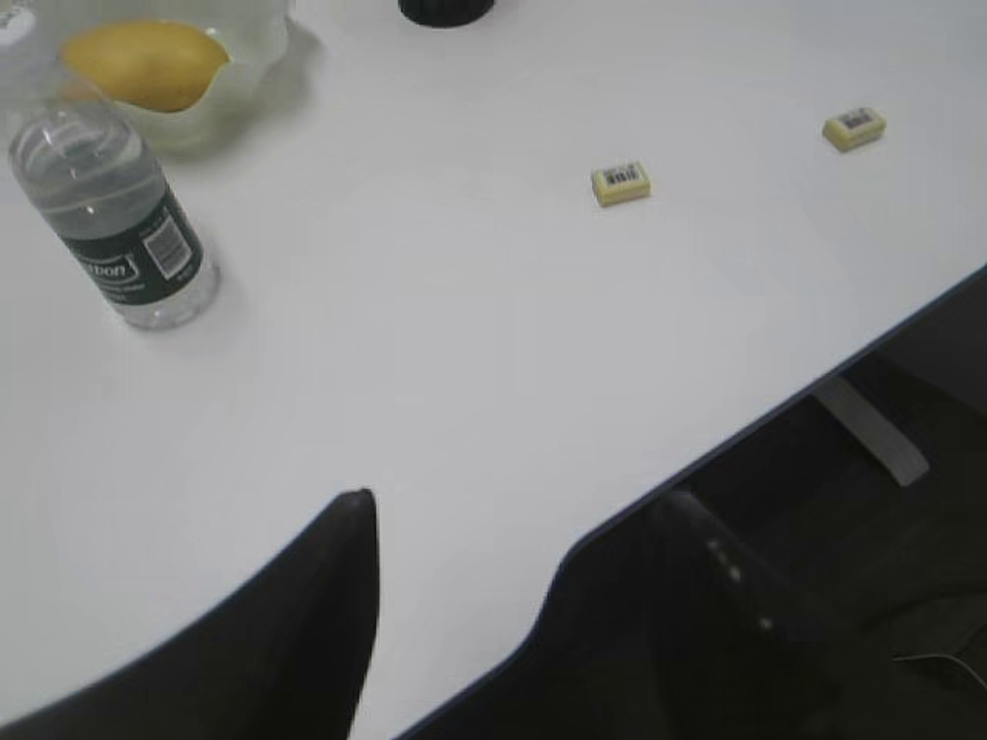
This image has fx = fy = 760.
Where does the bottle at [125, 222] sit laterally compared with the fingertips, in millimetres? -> left: 181 millimetres
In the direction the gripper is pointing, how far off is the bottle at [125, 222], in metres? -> 0.262 metres
